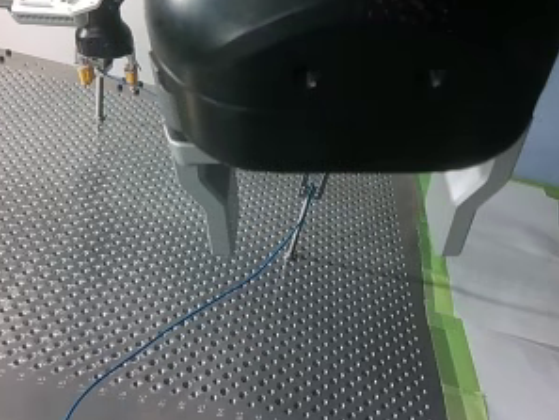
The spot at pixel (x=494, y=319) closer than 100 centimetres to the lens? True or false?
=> True
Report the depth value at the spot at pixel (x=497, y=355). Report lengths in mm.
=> I'd estimate 741 millimetres.
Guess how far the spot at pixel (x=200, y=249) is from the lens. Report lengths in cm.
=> Approximately 76.9 centimetres.
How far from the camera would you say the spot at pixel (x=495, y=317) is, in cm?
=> I'd say 80.3 centimetres.
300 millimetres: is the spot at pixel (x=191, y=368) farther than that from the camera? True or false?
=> True
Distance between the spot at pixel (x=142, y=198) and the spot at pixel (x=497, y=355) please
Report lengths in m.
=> Around 0.531 metres, point to point.
